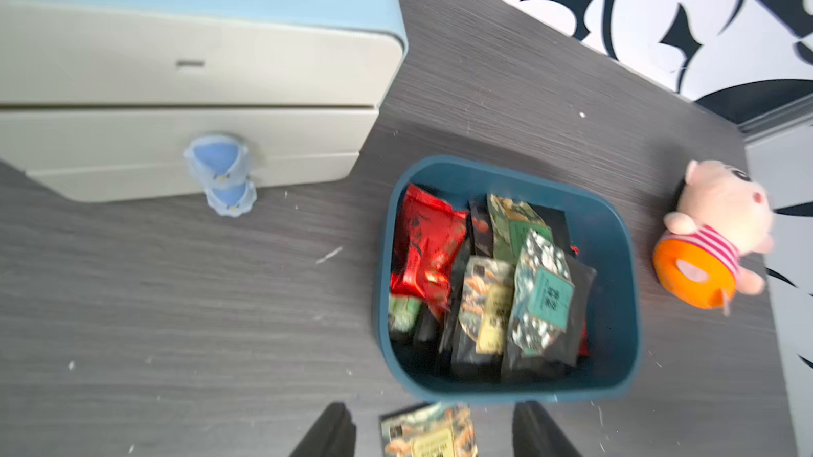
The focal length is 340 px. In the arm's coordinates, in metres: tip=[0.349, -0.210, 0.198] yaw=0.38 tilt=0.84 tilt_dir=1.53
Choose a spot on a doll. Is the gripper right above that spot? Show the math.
Doll: pixel (708, 241)
Going straight down, the gripper lands at: (325, 369)
Error right in the picture: about 0.406 m
Error up in the picture: about 0.117 m
Picture right, in the arm's axes = (cos(yaw), sin(yaw)) = (cos(0.38), sin(0.38)) = (0.929, 0.371)
Picture up, in the arm's axes = (-sin(yaw), cos(yaw)) = (-0.371, 0.929)
Move = error right * picture right + error up * picture up = 0.406 * (0.929, 0.371) + 0.117 * (-0.371, 0.929) = (0.334, 0.259) m
Goal = tip + move = (0.349, -0.210) + (0.334, 0.259) = (0.683, 0.049) m
Distance to move = sqrt(0.334^2 + 0.259^2) = 0.423 m
Lined up (within 0.02 m)? 0.423 >= 0.02, so no
